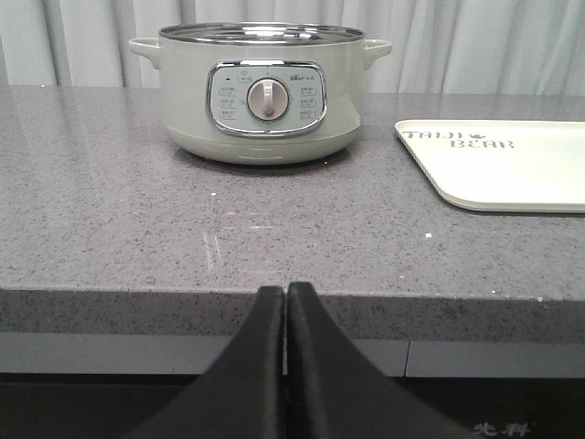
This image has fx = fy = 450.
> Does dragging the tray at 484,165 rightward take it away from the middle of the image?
yes
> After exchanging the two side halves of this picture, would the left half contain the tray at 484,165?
yes
